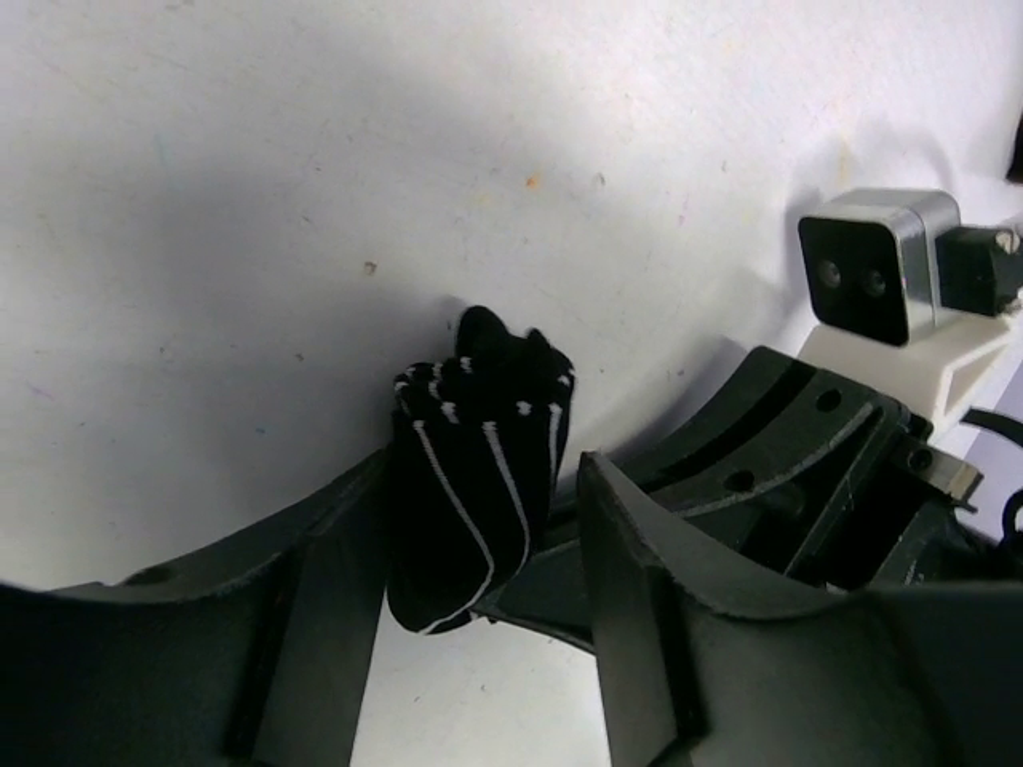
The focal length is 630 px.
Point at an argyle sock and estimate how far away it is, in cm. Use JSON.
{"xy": [481, 416], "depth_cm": 12.5}
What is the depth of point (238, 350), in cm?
11.9
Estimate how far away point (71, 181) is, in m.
0.092
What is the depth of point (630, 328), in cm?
18.8
